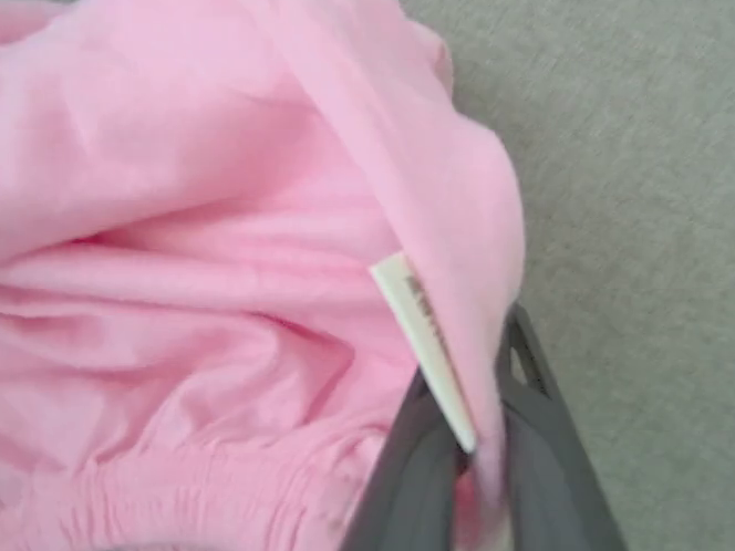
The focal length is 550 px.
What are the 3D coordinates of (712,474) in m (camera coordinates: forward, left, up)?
(0.133, -0.092, -0.054)

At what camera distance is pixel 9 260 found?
141 mm

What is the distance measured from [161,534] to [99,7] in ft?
0.389

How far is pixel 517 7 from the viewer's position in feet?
0.543

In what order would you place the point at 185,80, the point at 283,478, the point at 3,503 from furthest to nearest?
the point at 3,503, the point at 283,478, the point at 185,80

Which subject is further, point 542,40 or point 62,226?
point 542,40

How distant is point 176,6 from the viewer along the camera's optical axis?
0.361ft

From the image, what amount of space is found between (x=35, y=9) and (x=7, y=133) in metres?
0.069

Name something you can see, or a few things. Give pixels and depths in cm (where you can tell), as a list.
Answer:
- garment [110,211]: 12.7 cm
- gathered waistband [144,510]: 14.4 cm
- small white label [426,345]

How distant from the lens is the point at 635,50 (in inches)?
6.16

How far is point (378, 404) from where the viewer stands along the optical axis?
0.133m

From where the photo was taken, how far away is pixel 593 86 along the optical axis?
15.6 centimetres

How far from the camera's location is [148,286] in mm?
136

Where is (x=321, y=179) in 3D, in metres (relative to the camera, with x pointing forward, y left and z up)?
(0.121, 0.010, 0.021)

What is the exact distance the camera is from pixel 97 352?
0.145 metres

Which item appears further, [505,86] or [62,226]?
[505,86]

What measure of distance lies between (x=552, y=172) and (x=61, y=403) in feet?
0.462
